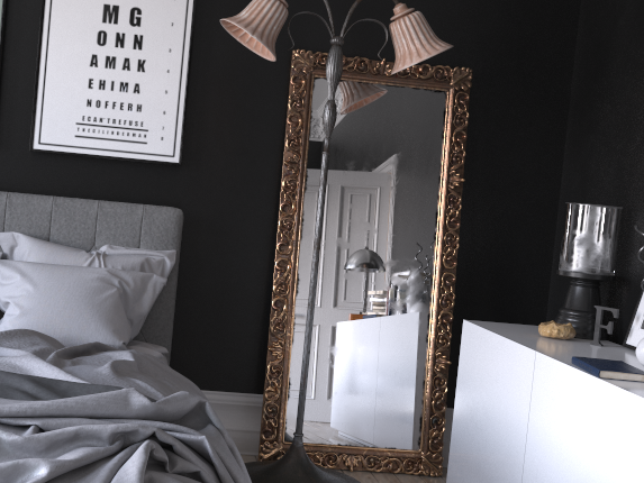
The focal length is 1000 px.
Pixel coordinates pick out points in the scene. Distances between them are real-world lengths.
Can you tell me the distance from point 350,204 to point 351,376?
2.99 ft

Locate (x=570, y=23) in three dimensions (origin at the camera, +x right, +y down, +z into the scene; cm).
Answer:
(136, -120, 558)

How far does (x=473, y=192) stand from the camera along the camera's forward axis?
5.54 metres

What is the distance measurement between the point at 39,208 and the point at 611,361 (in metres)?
2.84

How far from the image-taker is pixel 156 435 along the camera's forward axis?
280 cm

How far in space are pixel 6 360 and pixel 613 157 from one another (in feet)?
10.1

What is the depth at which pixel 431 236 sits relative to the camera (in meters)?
5.41

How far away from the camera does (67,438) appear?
272 cm

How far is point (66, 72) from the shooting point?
5.07 metres

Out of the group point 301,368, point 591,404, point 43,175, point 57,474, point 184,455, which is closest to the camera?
point 57,474

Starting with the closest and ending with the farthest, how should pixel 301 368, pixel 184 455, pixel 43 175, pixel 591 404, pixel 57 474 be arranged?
pixel 57 474 → pixel 184 455 → pixel 591 404 → pixel 301 368 → pixel 43 175

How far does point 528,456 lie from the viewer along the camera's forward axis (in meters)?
4.09

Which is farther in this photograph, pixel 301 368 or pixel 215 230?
pixel 215 230

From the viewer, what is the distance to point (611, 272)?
474 cm

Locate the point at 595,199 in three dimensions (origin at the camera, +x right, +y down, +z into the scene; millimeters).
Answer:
(1389, -215, 5201)

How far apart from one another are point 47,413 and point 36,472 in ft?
1.02

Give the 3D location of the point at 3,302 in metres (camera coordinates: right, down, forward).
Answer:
(-1.46, 0.28, 4.50)

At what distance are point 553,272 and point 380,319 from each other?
104 centimetres

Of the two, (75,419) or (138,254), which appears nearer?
(75,419)

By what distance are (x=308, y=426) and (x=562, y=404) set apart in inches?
69.7

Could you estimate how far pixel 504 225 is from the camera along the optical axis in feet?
18.3

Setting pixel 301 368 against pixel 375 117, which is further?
pixel 375 117

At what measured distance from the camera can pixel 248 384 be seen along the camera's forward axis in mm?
5387
